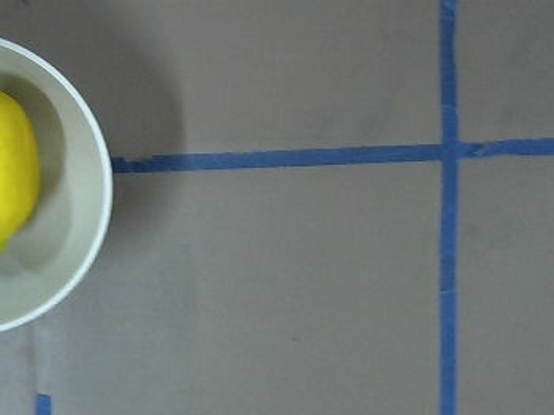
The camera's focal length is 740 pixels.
Range to the spot at (480,249)? -> 44.4 cm
In this picture, how far from the camera is the spot at (21,144)? -> 37.8 cm
Please estimate how far the spot at (89,151) lies from the spot at (288,141). -> 11.4 cm
